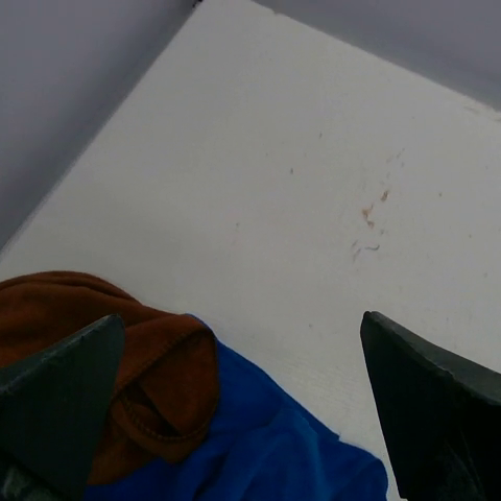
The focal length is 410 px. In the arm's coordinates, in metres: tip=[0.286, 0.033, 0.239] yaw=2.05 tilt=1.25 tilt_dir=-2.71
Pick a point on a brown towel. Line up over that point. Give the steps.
Brown towel: at (50, 313)
Where the gripper would land: (220, 380)
Offset right in the image ≈ -0.135 m
Offset up in the image ≈ 0.045 m
Image right, in the arm's axes = (cos(yaw), sin(yaw)) = (cos(2.05), sin(2.05)) = (-0.461, 0.887)
Image up, in the arm's axes = (-sin(yaw), cos(yaw)) = (-0.887, -0.461)
Move = offset right * image right + offset up * image up = -0.135 * (-0.461, 0.887) + 0.045 * (-0.887, -0.461) = (0.022, -0.140) m
New position = tip + move = (0.286, 0.033) + (0.022, -0.140) = (0.308, -0.107) m
Distance to move = sqrt(0.022^2 + (-0.140)^2) = 0.142 m
Lined up before moving (within 0.02 m)? 0.142 >= 0.02, so no
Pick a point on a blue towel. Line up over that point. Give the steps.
Blue towel: at (259, 438)
Where the gripper would land: (220, 380)
Offset right in the image ≈ 0.027 m
Offset up in the image ≈ -0.043 m
Image right, in the arm's axes = (cos(yaw), sin(yaw)) = (cos(2.05), sin(2.05)) = (-0.461, 0.887)
Image up, in the arm's axes = (-sin(yaw), cos(yaw)) = (-0.887, -0.461)
Move = offset right * image right + offset up * image up = 0.027 * (-0.461, 0.887) + (-0.043) * (-0.887, -0.461) = (0.026, 0.044) m
New position = tip + move = (0.286, 0.033) + (0.026, 0.044) = (0.312, 0.077) m
Distance to move = sqrt(0.026^2 + 0.044^2) = 0.051 m
Lined up before moving (within 0.02 m)? 0.051 >= 0.02, so no
